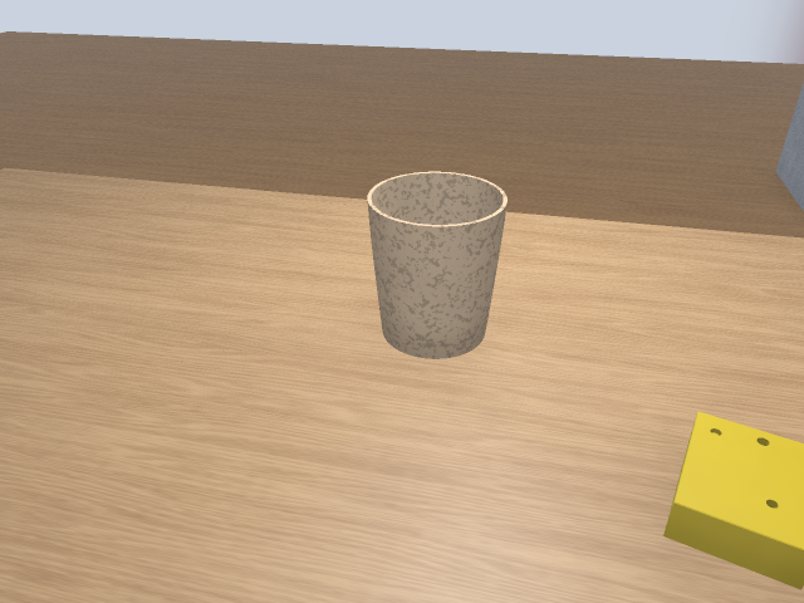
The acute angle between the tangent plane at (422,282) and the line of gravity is 4 deg.
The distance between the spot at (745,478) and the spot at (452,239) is 21.9 centimeters.
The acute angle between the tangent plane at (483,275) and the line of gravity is 5 deg.
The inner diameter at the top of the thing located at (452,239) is 9.4 centimeters.
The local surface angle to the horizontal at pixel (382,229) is 87 deg.
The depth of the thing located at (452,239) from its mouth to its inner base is 10.9 centimeters.
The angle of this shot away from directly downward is 58 deg.
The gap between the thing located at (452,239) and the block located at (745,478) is 15.9 centimeters.
